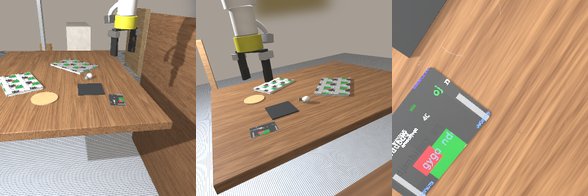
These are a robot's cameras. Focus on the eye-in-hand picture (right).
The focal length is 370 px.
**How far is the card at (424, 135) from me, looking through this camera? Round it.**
approx. 26 centimeters

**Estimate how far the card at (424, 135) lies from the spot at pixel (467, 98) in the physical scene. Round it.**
approx. 4 centimeters

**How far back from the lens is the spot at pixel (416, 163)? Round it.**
approx. 26 centimeters

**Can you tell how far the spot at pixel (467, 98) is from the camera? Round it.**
approx. 26 centimeters

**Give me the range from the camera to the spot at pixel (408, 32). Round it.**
approx. 24 centimeters

